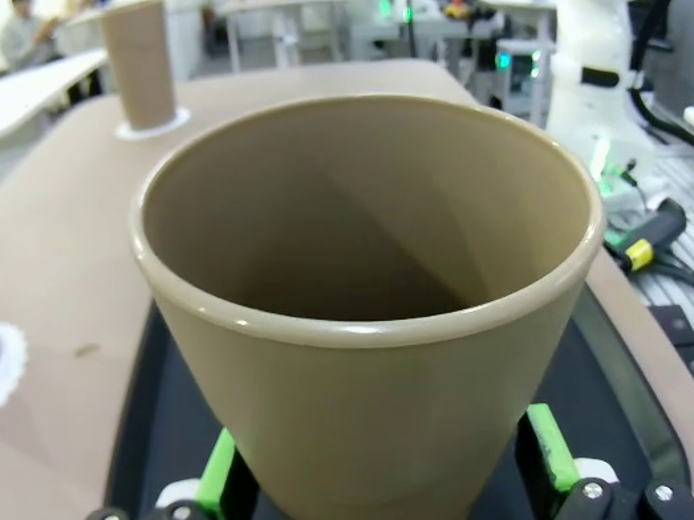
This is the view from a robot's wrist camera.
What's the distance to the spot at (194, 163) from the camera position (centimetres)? 8.9 cm
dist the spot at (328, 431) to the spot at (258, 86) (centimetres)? 66.2 cm
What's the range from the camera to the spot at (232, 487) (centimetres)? 10.2 cm
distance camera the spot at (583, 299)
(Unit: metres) 0.268 m
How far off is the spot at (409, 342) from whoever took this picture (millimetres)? 55 mm
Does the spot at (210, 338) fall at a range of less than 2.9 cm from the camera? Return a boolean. false
